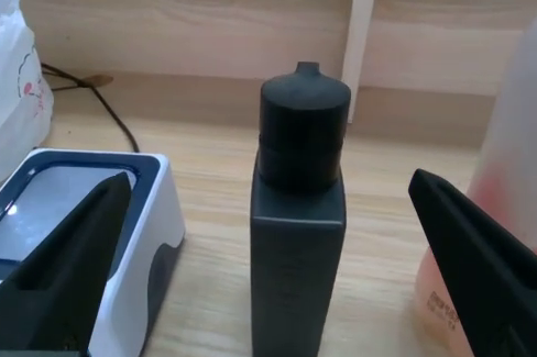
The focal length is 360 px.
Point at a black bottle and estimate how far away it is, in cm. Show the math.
Position in the image: (297, 199)
Edge pixels: (251, 212), (346, 215)
Apparent size = √((346 − 251)² + (215 − 212)²) = 95 px
Physical size ≈ 3.5 cm
Distance = focal length × physical size / apparent size = 360 × 3.5 / 95 = 13.3 cm
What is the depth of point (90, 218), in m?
0.099
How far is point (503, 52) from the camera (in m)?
0.388
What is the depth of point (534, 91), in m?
0.118
